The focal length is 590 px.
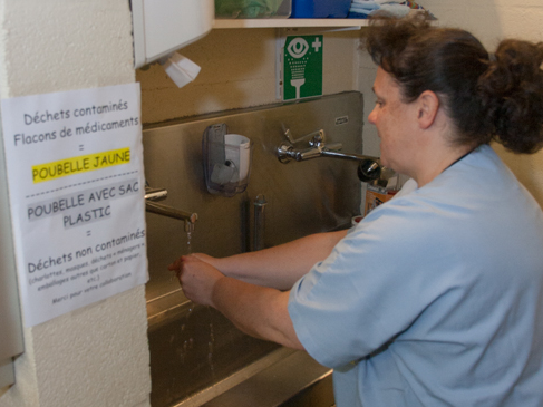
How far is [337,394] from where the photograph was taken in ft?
3.74

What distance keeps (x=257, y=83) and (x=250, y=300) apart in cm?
77

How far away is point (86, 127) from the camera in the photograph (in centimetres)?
73

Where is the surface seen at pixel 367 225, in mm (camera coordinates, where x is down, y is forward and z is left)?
(35, 926, -152)

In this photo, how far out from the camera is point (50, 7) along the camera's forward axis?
68 cm

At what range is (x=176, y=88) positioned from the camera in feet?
4.72

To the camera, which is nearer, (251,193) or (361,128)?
(251,193)

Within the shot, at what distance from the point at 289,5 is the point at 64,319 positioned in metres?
0.99

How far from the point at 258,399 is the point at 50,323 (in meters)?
0.56

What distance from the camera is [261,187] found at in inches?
65.5

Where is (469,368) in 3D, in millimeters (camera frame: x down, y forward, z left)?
(257, 909, -309)

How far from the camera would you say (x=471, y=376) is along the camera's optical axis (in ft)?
3.01

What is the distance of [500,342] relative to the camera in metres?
0.91

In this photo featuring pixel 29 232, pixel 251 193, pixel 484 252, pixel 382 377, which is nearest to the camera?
pixel 29 232

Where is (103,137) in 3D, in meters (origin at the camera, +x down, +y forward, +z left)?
(-0.08, 0.76, 0.22)

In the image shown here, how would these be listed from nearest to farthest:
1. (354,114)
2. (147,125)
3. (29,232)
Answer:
(29,232) → (147,125) → (354,114)

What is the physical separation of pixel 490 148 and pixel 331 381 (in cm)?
63

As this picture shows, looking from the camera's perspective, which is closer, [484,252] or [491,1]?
[484,252]

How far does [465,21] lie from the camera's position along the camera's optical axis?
1.78 m

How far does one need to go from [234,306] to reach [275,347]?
0.47 m

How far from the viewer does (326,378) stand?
128 cm

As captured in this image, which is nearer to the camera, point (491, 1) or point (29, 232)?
point (29, 232)

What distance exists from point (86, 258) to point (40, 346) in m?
0.12
